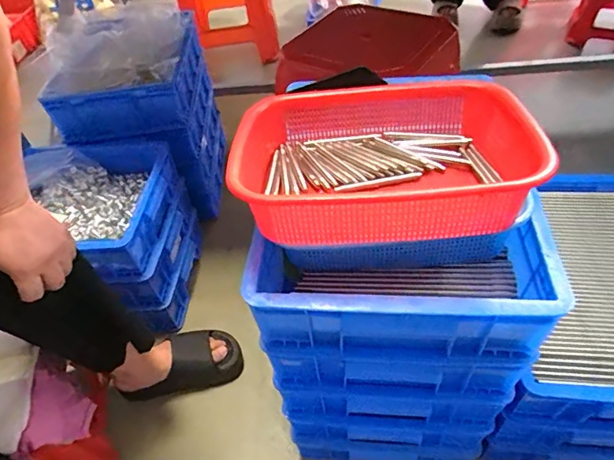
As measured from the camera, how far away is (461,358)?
1.560ft

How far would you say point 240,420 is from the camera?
84.9 cm

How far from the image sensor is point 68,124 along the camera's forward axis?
0.983 m

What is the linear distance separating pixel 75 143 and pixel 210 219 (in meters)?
0.365

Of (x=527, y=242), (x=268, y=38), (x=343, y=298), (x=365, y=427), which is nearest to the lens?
(x=343, y=298)

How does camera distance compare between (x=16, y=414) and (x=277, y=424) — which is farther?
(x=277, y=424)

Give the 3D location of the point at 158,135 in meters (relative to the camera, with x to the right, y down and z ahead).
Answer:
(-0.336, -0.215, 0.985)

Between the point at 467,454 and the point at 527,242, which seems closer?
the point at 527,242

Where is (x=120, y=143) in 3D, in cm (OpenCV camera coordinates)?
(-42.0, -19.5, 98.5)

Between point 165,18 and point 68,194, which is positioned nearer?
point 68,194

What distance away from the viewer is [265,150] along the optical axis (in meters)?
0.523

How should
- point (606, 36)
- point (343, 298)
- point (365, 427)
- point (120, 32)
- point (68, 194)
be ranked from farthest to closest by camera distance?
point (606, 36)
point (120, 32)
point (68, 194)
point (365, 427)
point (343, 298)

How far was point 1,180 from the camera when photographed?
416 millimetres

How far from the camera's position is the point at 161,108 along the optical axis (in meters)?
0.965

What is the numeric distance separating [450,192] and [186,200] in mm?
816

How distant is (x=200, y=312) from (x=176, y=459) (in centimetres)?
32.8

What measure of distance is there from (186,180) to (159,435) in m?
0.566

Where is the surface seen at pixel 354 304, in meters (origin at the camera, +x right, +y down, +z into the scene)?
(0.044, 0.070, 0.410)

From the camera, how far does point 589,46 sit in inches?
78.89

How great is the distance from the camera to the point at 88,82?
99.3 cm

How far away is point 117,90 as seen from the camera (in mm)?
964

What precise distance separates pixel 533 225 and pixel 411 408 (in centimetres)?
29.0

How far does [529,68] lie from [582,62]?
16.0 cm
